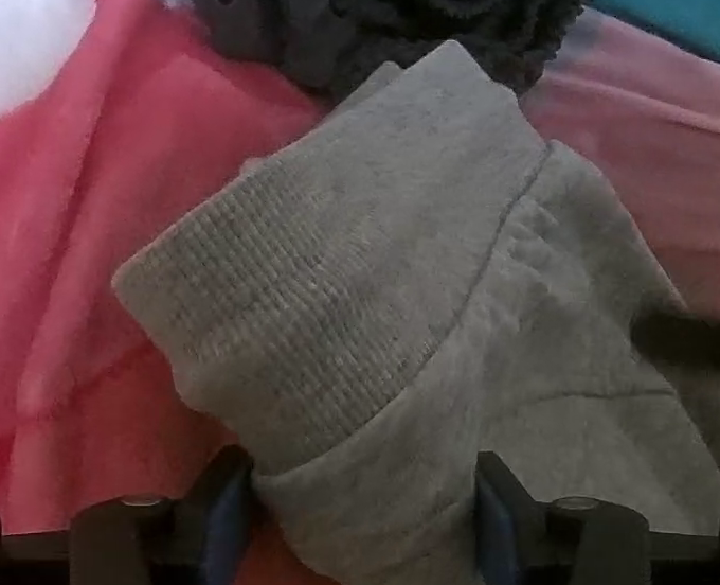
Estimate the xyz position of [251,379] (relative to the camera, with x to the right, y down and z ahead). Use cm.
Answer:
(-1.7, 1.4, 12.4)

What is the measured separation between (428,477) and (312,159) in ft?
0.202

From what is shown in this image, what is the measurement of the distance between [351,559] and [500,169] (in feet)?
0.325

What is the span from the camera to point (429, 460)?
0.130 metres

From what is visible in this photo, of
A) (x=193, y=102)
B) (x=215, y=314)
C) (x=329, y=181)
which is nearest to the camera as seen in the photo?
(x=215, y=314)

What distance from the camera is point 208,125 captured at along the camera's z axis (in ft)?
0.665

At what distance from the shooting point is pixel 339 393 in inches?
5.05

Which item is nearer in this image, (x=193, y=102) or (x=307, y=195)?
(x=307, y=195)

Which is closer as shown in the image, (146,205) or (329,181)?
(329,181)

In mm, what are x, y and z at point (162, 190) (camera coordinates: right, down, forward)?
(-47, -24, 182)

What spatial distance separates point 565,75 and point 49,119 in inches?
11.49

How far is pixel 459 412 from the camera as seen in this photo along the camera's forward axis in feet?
0.452

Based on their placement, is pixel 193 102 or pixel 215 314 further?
pixel 193 102

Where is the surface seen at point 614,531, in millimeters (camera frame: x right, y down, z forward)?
(32, 30, 93)

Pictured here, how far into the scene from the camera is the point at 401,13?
270mm

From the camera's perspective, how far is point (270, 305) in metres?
0.127

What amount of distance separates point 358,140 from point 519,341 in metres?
0.053

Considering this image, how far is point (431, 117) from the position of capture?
7.02 inches

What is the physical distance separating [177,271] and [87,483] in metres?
0.060

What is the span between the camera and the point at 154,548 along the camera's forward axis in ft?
0.318

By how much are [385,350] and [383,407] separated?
0.034 ft

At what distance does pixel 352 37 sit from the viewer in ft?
0.882

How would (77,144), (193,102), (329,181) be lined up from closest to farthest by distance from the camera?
(329,181)
(77,144)
(193,102)
